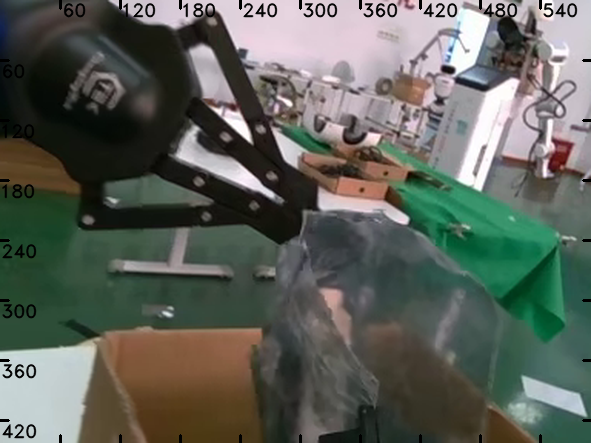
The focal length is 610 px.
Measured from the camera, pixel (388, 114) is 6.74 m away.
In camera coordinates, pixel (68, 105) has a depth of 0.26 m.
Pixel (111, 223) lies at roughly 0.28 m from the camera.
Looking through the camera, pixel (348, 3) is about 6.61 m away.
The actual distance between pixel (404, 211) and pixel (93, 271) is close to 1.40 m.
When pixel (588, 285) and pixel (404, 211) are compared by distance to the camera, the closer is pixel (404, 211).
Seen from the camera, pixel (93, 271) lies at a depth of 2.55 m.
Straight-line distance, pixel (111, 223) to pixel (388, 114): 6.68 m.
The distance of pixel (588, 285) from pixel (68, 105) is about 4.15 m.
